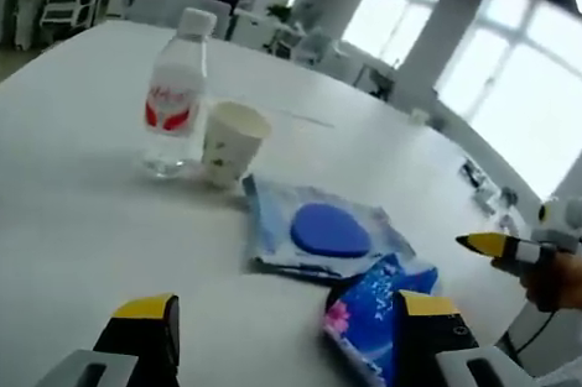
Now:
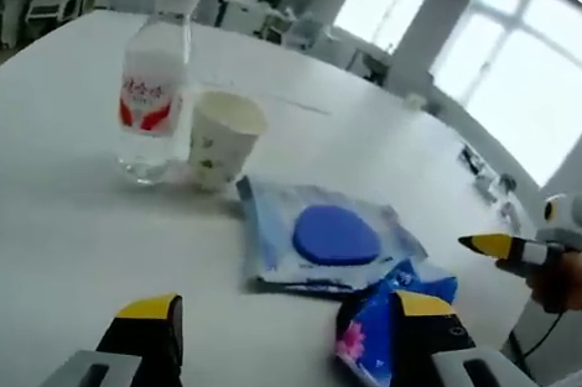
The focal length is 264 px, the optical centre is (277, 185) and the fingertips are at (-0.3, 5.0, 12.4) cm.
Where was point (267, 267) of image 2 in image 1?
[266, 251]
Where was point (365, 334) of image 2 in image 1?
[350, 313]
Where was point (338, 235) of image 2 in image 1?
[331, 230]
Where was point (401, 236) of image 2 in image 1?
[392, 237]
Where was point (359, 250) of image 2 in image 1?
[350, 245]
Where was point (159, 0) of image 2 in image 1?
[183, 24]
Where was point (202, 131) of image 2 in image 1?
[215, 135]
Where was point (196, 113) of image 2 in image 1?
[210, 119]
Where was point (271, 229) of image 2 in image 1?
[272, 221]
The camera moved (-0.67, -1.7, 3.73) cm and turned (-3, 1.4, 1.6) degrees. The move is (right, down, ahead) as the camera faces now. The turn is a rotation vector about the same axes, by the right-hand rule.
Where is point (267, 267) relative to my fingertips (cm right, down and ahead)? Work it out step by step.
Same point in image 1: (266, 251)
Lens distortion: small
Without the rotation = (266, 251) rotated by (3, -1.4, -1.6) degrees = (261, 237)
Shift in y = 237 - 267 = -30 px
Pixels from centre = 237 - 185 = 52 px
Depth = (focal length × move down - pixels from centre × move ahead) / shift = (264 × (-1.7) - 52 × 3.73) / (-30) = (-448.8 - 193.96) / (-30) = -642.76 / (-30) = 21.4 cm
Right of the camera ≈ -0.9 cm
Down from the camera ≈ 6.9 cm
From the fingertips = (right, down, depth) - fingertips = (-0.9, 6.9, 21.4) - (-0.3, 5.0, 12.4) = (-0.6, 1.9, 9.0) cm
Would closing now pinch that exact spot? no
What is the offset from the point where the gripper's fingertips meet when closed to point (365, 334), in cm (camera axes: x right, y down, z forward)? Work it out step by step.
Same point in image 1: (350, 313)
Lens distortion: too large to triangulate
Depth ≈ 17.1 cm
Right of the camera ≈ 6.8 cm
Down from the camera ≈ 11.4 cm
From the fingertips = (right, down, depth) - fingertips = (6.8, 11.4, 17.1) - (-0.3, 5.0, 12.4) = (7.1, 6.4, 4.7) cm
Would closing now pinch that exact spot? no
